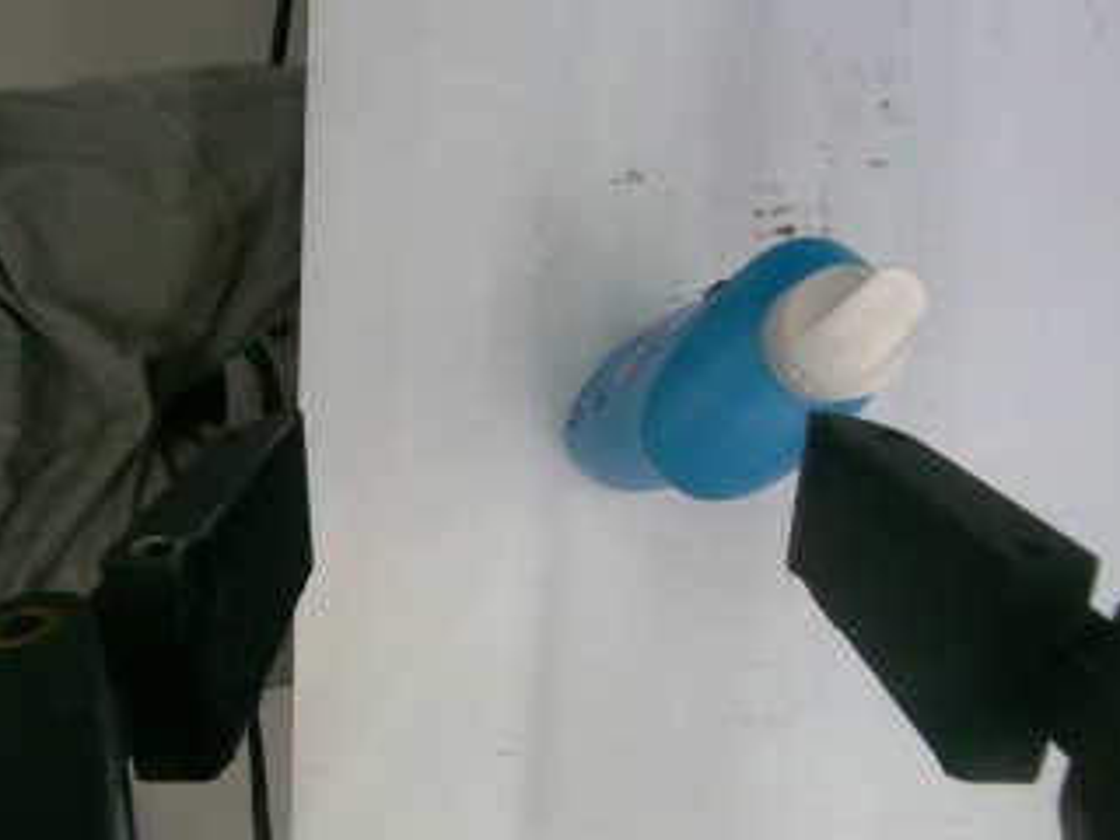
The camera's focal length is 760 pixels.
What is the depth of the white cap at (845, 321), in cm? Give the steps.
Physical size: about 3.1 cm
Opposite edges: (845, 267), (845, 397)
Size in the image = 397 - 267 = 130 px
Distance from the camera = focal length * physical size / size in the image = 760 * 3.1 / 130 = 18.1 cm
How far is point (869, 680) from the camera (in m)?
0.368
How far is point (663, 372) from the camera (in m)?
0.219
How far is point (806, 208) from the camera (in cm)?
38.1
